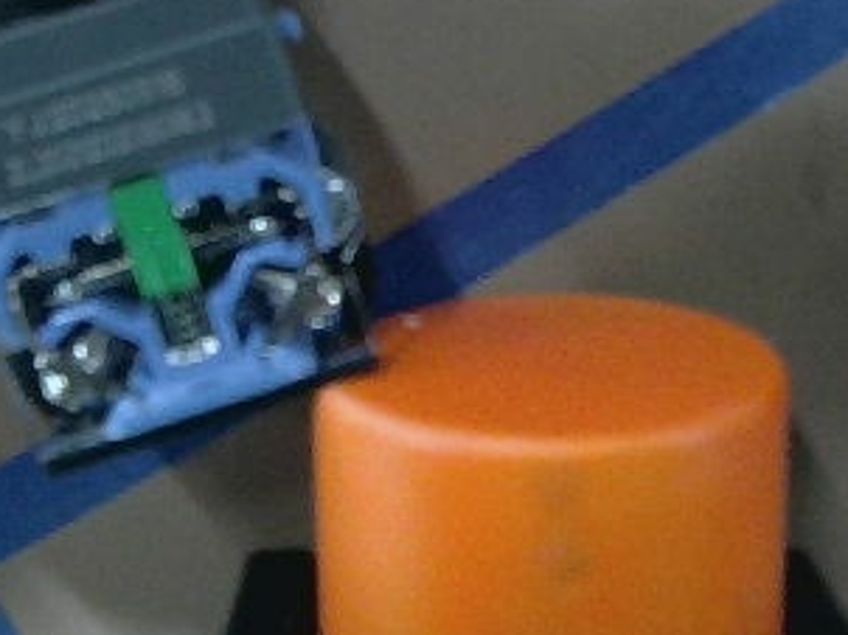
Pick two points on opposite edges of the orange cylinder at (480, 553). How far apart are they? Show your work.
Actual span ≈ 4.7 cm
Edge pixels: (315, 553), (784, 553)
Span in pixels = 784 - 315 = 469 px
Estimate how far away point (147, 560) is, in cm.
16.0
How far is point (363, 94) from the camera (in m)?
0.16
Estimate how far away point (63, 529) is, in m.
0.16
